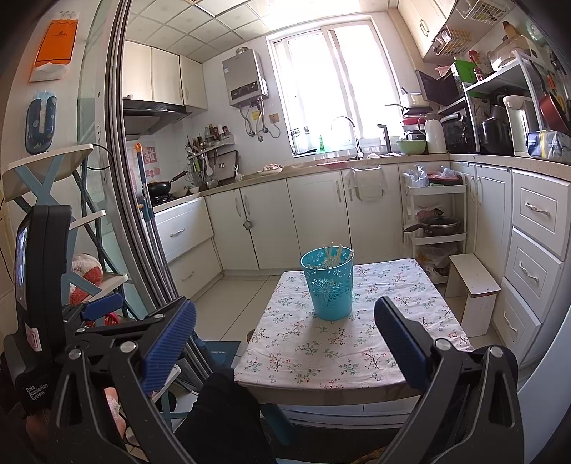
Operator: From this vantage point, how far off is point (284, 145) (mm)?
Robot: 1874 mm.
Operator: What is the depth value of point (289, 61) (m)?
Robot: 1.598 m.
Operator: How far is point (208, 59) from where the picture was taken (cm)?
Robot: 169.2 cm.
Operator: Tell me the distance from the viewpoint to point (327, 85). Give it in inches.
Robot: 62.9 in.
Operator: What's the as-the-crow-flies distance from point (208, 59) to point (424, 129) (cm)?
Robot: 224.7 cm.
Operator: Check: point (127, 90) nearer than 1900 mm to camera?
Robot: Yes.
